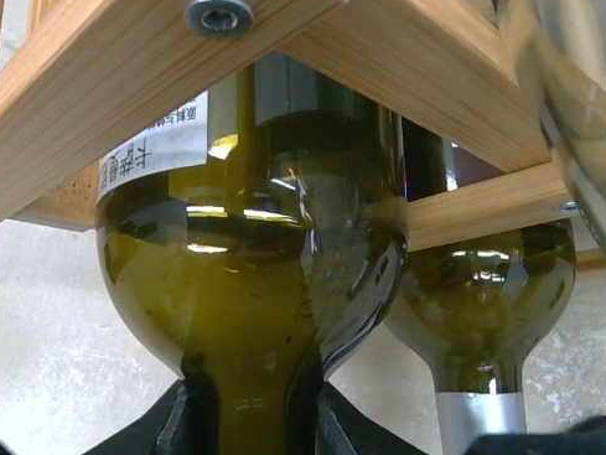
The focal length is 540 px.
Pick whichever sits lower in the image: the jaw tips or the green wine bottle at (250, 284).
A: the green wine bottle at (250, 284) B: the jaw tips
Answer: B: the jaw tips
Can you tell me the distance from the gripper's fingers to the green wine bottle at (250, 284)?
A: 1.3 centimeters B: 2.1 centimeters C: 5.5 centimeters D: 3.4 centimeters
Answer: C: 5.5 centimeters
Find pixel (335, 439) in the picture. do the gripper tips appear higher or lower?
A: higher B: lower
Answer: A: higher
